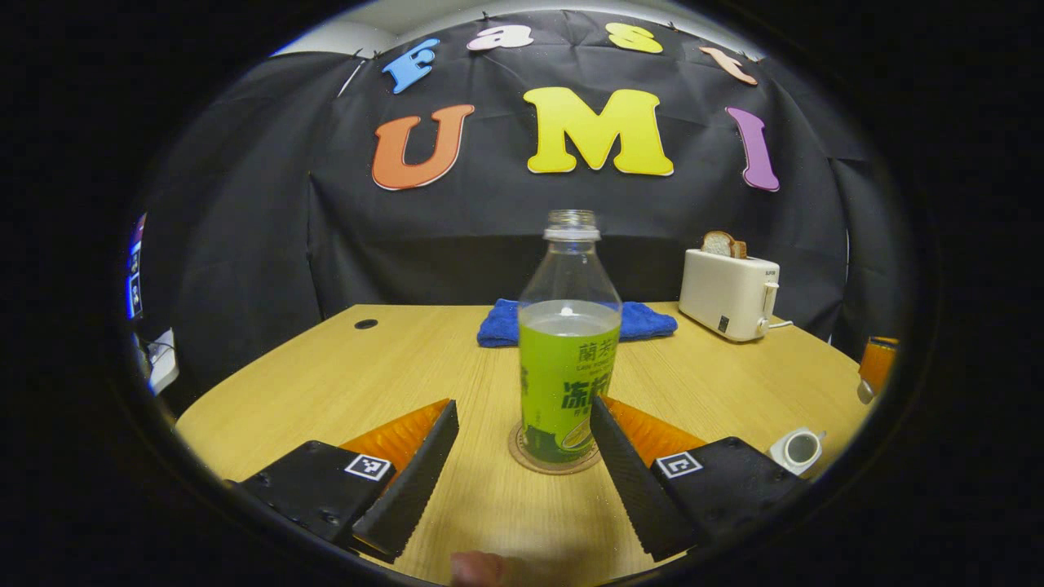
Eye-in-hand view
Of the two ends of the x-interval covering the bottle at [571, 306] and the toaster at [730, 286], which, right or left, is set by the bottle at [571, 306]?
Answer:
Left
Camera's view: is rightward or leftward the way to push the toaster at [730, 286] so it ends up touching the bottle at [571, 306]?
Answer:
Leftward
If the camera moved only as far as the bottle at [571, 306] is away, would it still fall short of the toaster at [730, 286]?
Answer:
Yes
